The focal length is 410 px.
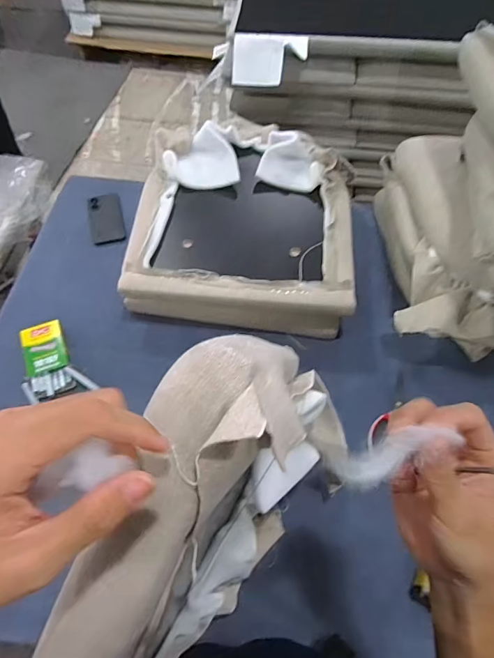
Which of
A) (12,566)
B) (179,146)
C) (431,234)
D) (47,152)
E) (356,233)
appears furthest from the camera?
(47,152)

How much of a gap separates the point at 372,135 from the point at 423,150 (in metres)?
0.583

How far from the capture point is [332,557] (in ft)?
2.205

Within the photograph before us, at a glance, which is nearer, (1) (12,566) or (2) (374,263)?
(1) (12,566)

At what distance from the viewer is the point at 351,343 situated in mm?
891

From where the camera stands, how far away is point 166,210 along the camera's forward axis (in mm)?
860

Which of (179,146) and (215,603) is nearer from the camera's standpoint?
(215,603)

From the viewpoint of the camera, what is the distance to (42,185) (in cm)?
114.7

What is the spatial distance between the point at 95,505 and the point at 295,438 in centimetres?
13.9

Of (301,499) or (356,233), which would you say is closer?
(301,499)

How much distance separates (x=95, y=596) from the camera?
253 millimetres

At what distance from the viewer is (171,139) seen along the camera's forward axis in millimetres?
926

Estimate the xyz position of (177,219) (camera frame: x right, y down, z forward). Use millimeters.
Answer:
(-146, -229, 867)

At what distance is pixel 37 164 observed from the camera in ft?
3.795

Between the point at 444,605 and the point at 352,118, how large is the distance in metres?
1.392

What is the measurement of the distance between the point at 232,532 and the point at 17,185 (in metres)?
1.017

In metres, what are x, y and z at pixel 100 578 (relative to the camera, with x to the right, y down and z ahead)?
(-0.090, 0.154, 0.254)

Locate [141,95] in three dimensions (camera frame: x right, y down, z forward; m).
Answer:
(-0.641, -1.428, 2.520)

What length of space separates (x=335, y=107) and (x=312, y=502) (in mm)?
1183

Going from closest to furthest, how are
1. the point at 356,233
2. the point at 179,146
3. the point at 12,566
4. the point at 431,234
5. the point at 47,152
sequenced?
the point at 12,566 < the point at 431,234 < the point at 179,146 < the point at 356,233 < the point at 47,152

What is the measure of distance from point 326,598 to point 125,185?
3.408ft

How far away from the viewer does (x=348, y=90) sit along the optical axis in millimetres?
1259

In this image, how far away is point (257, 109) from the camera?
51.87 inches
